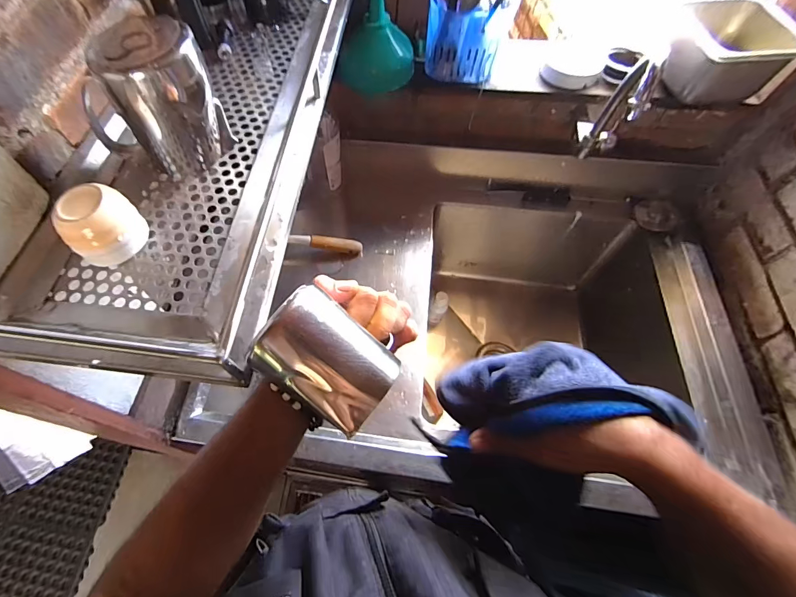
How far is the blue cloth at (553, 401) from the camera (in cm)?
35.4
